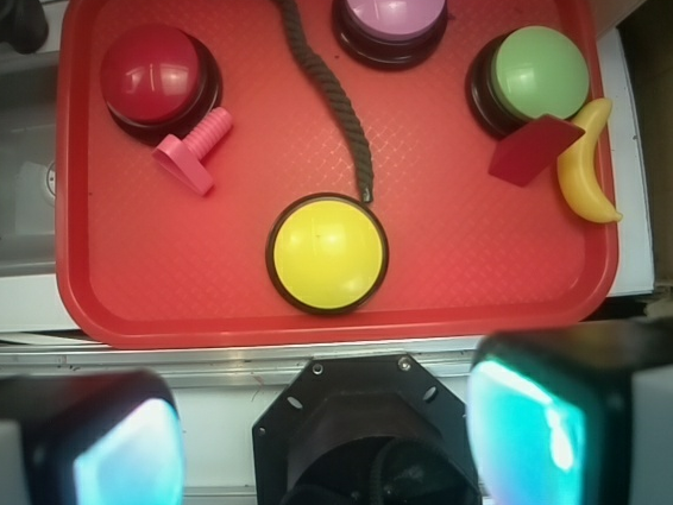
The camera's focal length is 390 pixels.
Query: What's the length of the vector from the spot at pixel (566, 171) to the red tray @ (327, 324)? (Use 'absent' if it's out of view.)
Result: 0.204 m
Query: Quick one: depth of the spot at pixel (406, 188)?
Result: 0.290 m
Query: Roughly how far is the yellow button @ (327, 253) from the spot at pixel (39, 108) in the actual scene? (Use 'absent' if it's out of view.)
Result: 0.258 m
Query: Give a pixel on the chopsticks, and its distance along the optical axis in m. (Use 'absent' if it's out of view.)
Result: absent
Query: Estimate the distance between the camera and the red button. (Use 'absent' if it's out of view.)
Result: 0.253 m
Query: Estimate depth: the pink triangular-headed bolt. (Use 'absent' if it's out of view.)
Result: 0.265 m
